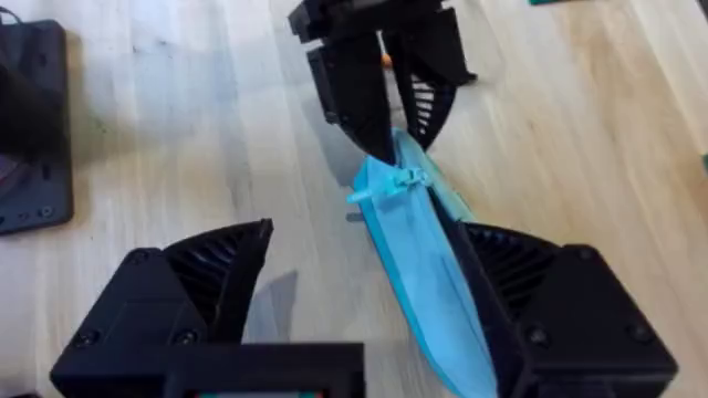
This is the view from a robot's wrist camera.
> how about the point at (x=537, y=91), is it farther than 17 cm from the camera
Yes
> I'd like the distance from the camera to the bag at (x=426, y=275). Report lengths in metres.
The depth is 0.316 m.
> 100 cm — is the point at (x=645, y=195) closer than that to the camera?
Yes
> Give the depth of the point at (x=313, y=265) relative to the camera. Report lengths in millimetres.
Depth: 354 mm.
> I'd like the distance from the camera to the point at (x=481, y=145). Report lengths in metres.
The camera is 0.401 m from the point at (x=481, y=145).
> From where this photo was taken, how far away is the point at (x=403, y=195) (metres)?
Looks like 0.301 m.
